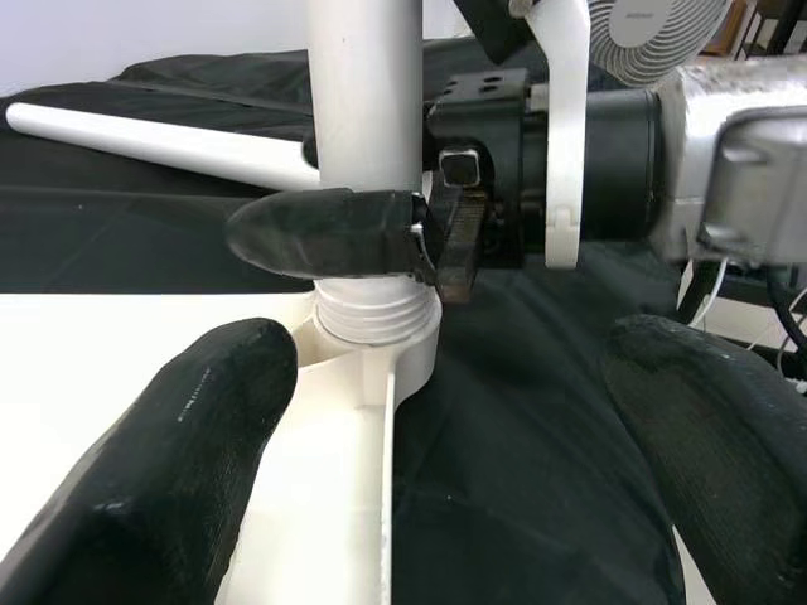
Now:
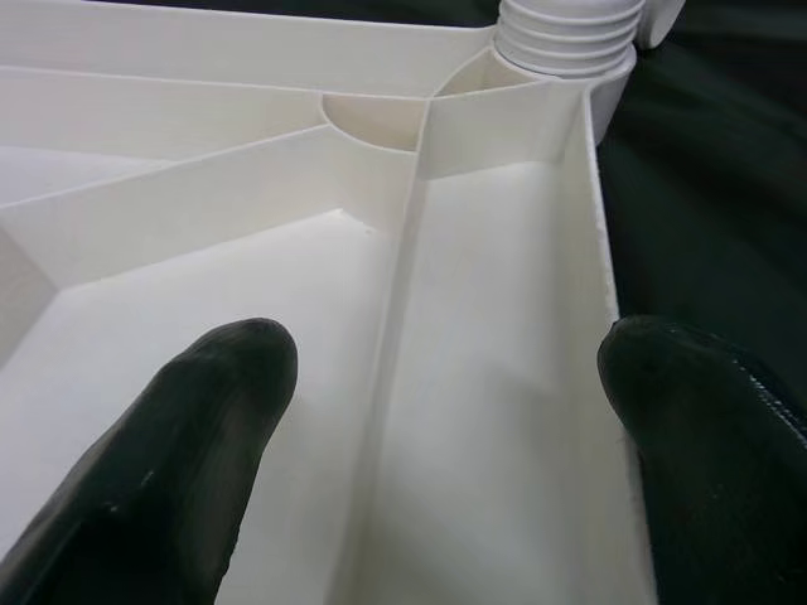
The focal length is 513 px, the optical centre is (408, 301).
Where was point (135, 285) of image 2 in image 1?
out of view
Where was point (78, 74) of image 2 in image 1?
out of view
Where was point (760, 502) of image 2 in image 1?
on the gripper
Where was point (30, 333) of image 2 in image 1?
out of view
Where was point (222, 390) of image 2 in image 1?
on the gripper
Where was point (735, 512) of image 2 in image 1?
on the gripper
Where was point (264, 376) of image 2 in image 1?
on the gripper
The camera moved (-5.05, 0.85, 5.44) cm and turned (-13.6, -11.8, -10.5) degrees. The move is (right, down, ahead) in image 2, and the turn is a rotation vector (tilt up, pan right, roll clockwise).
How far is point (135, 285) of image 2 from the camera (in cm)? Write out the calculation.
Same point in image 1: out of view, so can't triangulate
Depth ≈ 17.6 cm
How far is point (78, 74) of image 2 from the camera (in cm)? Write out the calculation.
Same point in image 1: out of view, so can't triangulate
Depth ≈ 20.6 cm
